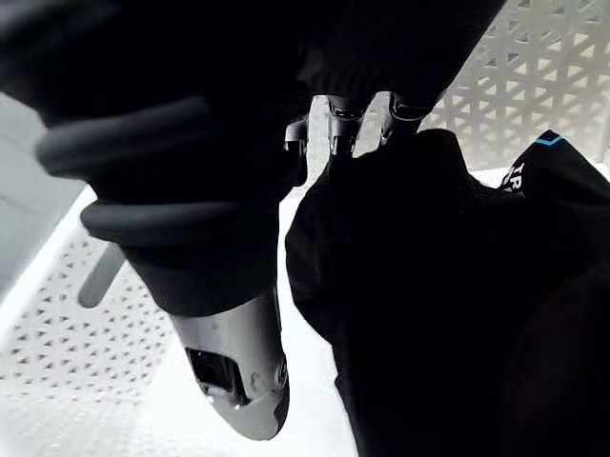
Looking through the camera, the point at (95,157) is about 0.050 m away.
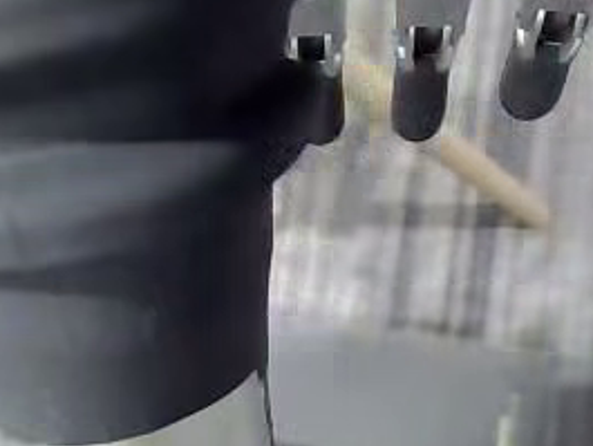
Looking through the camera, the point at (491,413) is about 0.457 m away.
